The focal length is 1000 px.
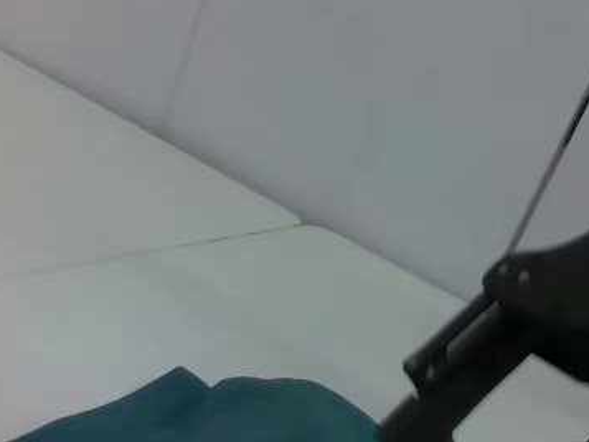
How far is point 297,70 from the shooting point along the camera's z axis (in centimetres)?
96.9

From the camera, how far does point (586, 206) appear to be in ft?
2.790

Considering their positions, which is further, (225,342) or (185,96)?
(185,96)

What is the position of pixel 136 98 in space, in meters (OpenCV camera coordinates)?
(-0.167, -0.130, 1.065)

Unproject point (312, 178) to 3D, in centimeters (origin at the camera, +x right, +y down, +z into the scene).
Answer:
(1.7, -4.0, 97.0)

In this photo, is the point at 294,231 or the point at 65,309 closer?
the point at 65,309

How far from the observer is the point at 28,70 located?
3.647 ft

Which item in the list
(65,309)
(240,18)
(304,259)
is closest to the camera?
(65,309)

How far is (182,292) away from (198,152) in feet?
1.206

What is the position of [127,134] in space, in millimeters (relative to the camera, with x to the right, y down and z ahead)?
(-169, -88, 1016)

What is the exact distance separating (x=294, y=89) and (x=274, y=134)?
1.85 inches

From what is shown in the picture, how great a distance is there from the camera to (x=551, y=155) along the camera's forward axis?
33.91 inches

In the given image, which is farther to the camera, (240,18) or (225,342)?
(240,18)

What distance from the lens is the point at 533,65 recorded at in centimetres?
86.3

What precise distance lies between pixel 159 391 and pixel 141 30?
604mm

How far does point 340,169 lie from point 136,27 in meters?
0.278

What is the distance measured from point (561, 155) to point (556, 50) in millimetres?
85

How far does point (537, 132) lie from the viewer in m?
0.866

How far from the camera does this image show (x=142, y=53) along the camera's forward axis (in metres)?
1.055

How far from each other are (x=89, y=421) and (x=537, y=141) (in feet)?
1.696

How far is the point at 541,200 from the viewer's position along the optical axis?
0.867m

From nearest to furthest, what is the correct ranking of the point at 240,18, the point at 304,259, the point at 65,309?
the point at 65,309
the point at 304,259
the point at 240,18

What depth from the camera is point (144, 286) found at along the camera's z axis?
2.190ft
